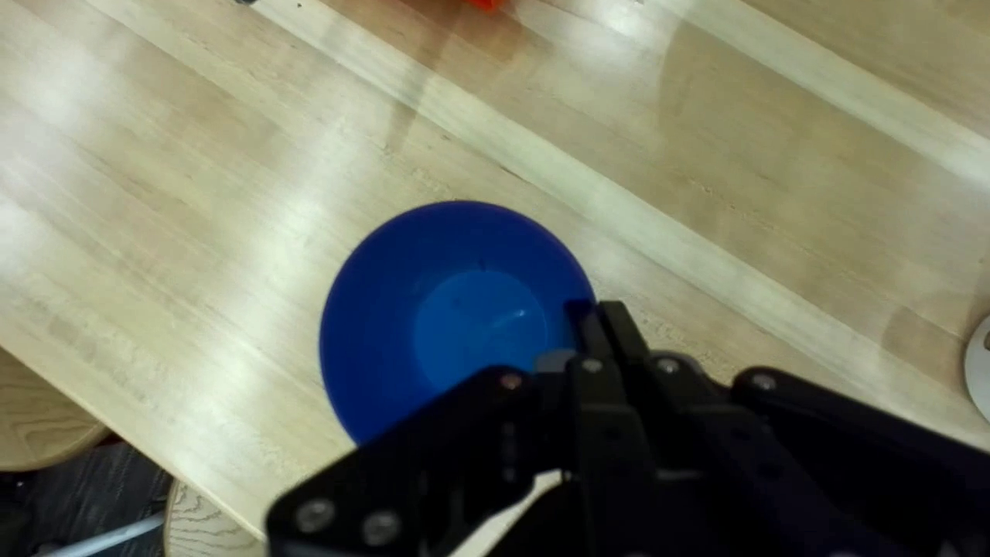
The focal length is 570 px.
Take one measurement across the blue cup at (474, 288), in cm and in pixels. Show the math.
Actual span ≈ 8.0 cm
Opposite edges: (319, 356), (566, 249)
Apparent span = √((566 - 319)² + (356 - 249)²) = 269 px
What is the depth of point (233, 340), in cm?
34.0
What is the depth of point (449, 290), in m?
0.198
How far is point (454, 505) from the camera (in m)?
0.102
